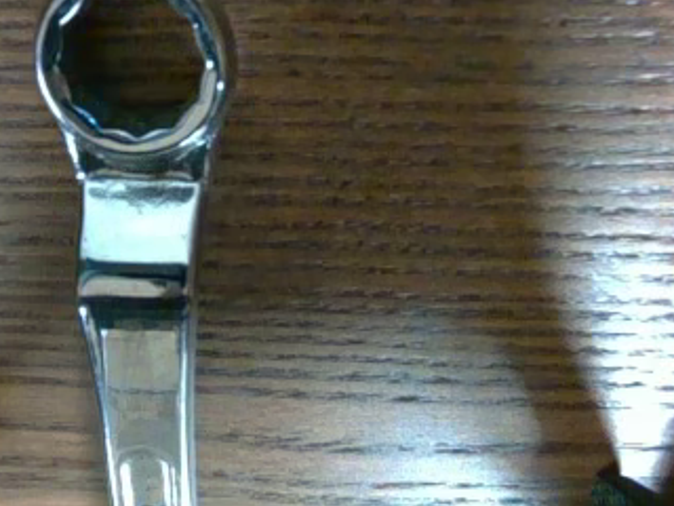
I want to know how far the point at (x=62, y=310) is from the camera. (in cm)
8.2
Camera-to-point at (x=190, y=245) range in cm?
7.3
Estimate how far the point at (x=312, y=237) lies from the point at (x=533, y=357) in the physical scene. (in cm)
3.3
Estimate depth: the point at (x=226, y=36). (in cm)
6.8
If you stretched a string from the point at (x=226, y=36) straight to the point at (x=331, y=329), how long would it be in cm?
3.8
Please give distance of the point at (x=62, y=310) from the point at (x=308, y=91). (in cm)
4.0
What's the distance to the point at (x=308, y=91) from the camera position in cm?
7.4
